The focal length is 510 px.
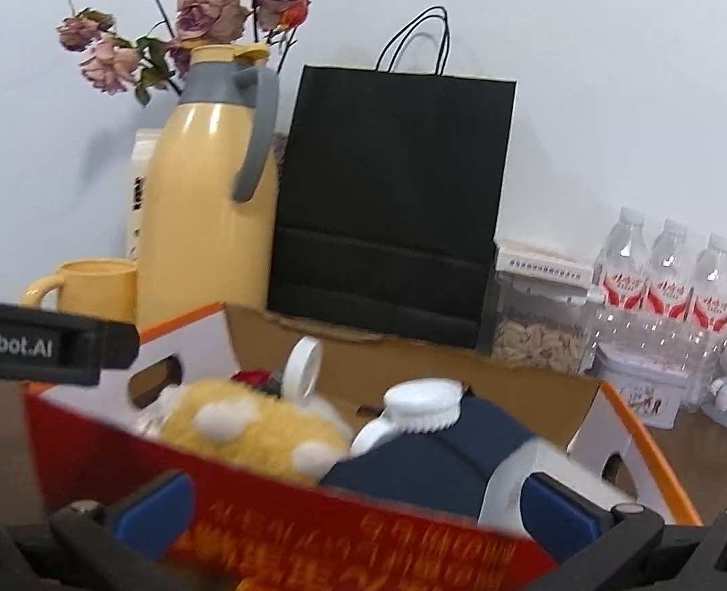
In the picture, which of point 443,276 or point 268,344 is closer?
point 268,344

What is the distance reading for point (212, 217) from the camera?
0.443 metres

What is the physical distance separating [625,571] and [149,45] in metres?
0.694

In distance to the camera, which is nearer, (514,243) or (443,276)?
(443,276)

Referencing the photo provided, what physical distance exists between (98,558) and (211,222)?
0.406 m

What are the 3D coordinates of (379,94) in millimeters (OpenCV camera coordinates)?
(18, -226, 536)

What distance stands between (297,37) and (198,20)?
216mm

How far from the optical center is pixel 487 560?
0.536 ft

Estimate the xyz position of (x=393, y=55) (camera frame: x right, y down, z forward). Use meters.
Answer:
(0.039, -0.318, 0.614)

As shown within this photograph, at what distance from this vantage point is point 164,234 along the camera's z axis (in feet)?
1.473

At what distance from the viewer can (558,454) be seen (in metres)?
0.202

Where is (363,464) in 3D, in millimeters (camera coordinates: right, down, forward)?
(0, 77, 222)

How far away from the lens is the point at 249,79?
1.414 feet

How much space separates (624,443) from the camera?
27.8cm

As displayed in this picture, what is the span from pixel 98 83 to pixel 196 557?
51.7 cm

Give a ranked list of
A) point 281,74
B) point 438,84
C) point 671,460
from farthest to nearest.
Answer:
point 281,74 → point 438,84 → point 671,460

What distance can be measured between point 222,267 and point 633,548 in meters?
0.431

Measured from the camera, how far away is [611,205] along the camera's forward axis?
1.888 feet

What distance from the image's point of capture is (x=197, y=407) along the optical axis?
225 millimetres

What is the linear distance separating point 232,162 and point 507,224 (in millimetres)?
347

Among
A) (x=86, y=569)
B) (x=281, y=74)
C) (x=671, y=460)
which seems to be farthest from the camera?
(x=281, y=74)

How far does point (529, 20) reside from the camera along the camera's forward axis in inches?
22.26

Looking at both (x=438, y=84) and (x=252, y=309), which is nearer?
(x=252, y=309)
